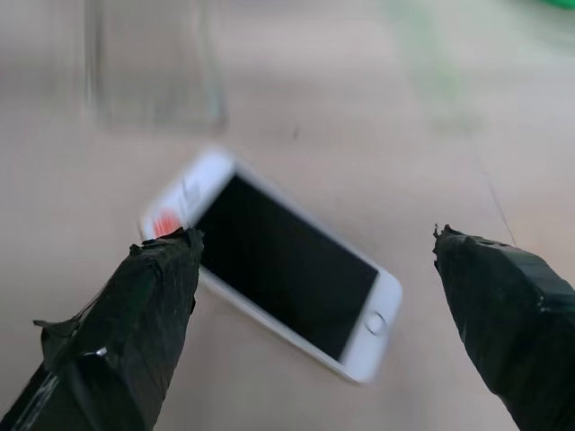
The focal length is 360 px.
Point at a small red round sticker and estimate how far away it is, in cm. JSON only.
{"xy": [166, 224], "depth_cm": 14.8}
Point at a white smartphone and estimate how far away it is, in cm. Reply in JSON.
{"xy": [244, 211], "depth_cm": 15.9}
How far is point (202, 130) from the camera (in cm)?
17.6
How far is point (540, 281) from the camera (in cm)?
6.5
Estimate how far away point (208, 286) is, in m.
0.14
